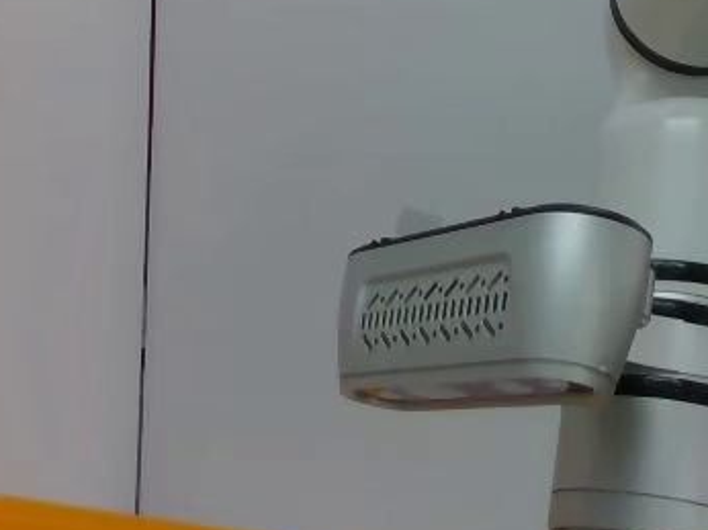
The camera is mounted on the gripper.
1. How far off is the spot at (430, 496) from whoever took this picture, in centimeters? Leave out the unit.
83.4
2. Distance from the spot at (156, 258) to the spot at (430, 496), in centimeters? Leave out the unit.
25.6
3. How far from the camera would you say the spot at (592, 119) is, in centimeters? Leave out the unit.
80.7
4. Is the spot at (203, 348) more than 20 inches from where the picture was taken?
Yes.
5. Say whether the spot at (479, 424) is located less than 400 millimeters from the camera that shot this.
No.
